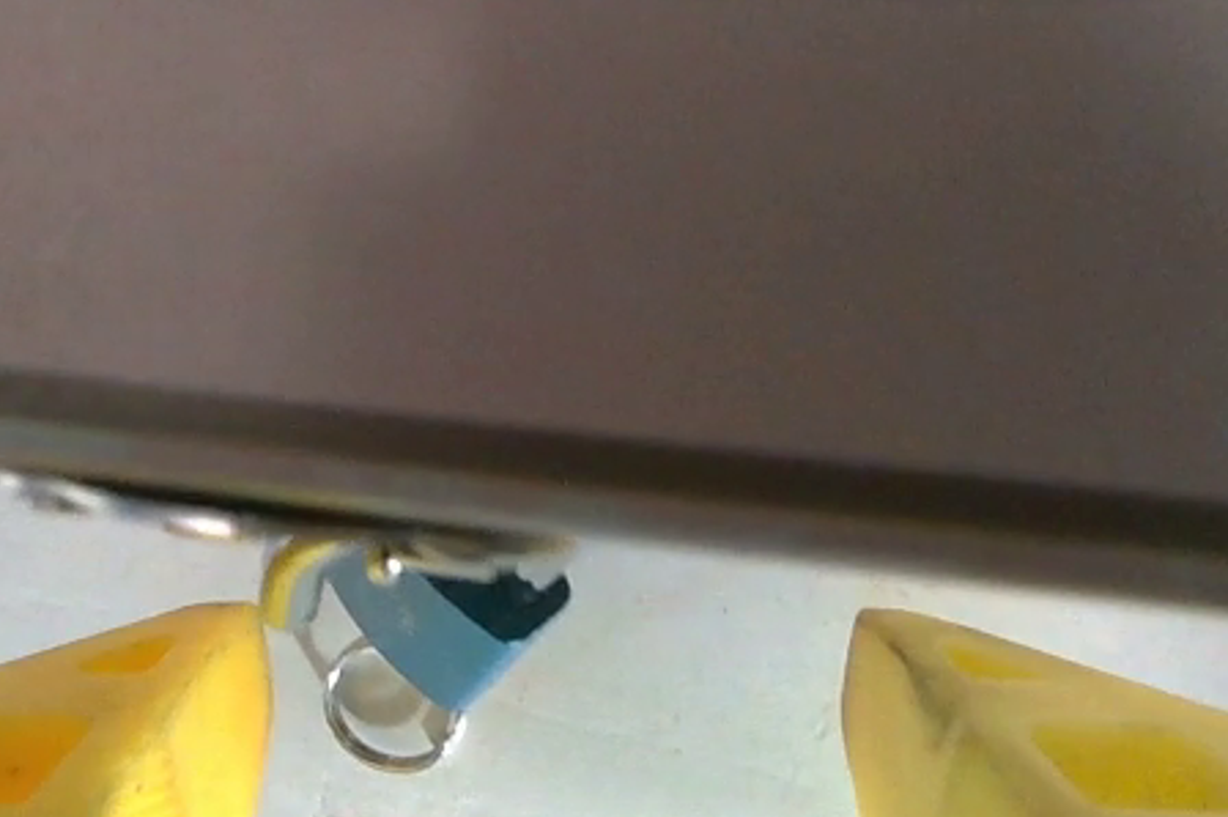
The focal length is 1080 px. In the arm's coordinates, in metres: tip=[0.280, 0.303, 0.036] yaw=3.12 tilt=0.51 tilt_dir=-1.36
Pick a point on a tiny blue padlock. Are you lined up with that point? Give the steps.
Tiny blue padlock: at (456, 620)
Where the gripper would land: (583, 598)
Offset right in the image ≈ -0.006 m
Offset up in the image ≈ 0.007 m, ignoring height (the point only appears below the landing spot because of the viewpoint)
Image right, in the arm's axes = (cos(yaw), sin(yaw)) = (cos(3.12), sin(3.12)) = (-1.000, 0.022)
Image up, in the arm's axes = (-sin(yaw), cos(yaw)) = (-0.022, -1.000)
Move = offset right × image right + offset up × image up = -0.006 × (-1.000, 0.022) + 0.007 × (-0.022, -1.000) = (0.006, -0.007) m
Target = tip + move = (0.280, 0.303) + (0.006, -0.007) = (0.286, 0.296) m
Distance to move = √(0.006² + (-0.007)²) = 0.009 m
Lined up (within 0.02 m)? 0.009 < 0.02, so yes
